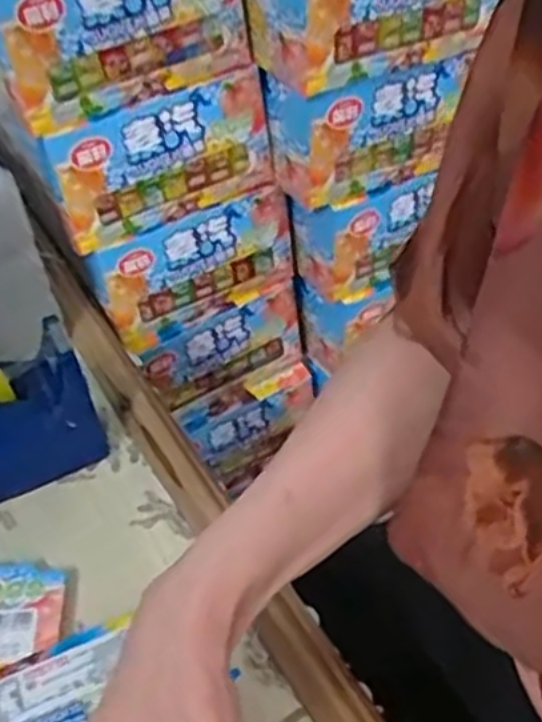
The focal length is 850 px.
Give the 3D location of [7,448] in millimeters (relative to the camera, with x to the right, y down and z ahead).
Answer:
(-153, 51, 495)

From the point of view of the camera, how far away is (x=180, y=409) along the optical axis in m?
0.694

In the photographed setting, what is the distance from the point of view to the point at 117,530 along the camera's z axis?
492mm

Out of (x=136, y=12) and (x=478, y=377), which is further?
(x=136, y=12)

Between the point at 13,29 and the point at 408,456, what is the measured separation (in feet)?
1.053

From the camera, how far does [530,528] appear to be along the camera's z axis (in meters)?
0.284

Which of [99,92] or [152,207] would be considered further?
[152,207]

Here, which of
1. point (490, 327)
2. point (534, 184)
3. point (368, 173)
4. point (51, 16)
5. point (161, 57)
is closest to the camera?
point (534, 184)

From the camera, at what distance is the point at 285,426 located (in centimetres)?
75.3

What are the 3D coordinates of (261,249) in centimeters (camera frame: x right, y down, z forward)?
(-0.7, -8.4, 65.7)

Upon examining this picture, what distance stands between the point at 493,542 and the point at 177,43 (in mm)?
380

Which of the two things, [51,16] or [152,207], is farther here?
[152,207]

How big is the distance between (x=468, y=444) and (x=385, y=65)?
334mm

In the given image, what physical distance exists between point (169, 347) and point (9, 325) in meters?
0.128

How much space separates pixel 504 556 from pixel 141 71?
0.382 metres

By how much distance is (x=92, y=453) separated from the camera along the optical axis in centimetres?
52.3

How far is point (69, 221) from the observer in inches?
22.79

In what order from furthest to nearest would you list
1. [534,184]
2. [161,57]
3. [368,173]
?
1. [368,173]
2. [161,57]
3. [534,184]

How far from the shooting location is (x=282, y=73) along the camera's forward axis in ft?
1.784

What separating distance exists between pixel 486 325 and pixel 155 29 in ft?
1.097

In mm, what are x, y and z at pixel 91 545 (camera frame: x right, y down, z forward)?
(-103, 106, 484)

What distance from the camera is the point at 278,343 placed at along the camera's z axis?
2.358ft

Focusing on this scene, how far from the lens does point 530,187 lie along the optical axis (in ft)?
0.848
